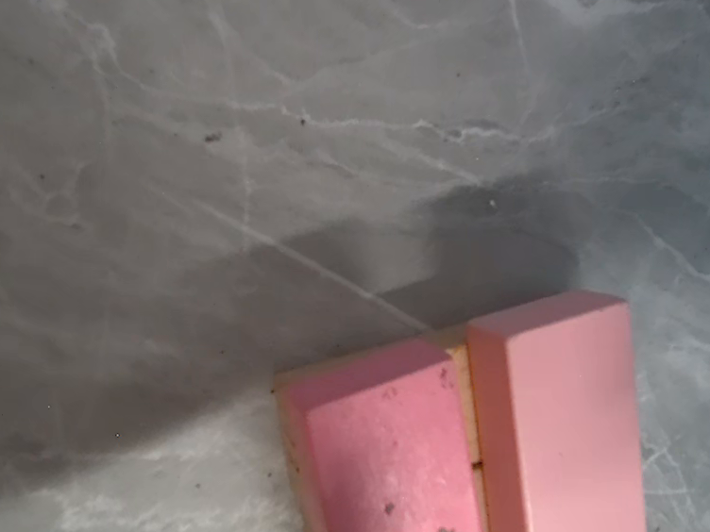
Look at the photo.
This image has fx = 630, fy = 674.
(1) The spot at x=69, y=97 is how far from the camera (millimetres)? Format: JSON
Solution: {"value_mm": 112}
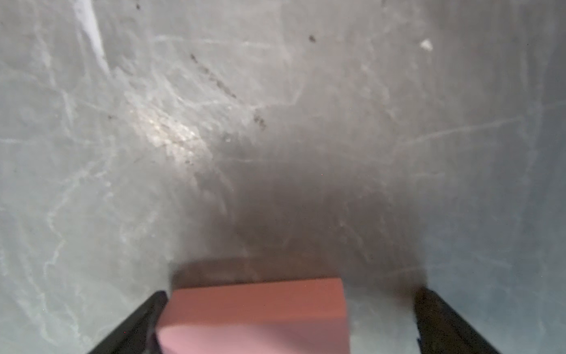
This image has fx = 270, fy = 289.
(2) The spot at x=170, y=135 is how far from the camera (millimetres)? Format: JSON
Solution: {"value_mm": 82}
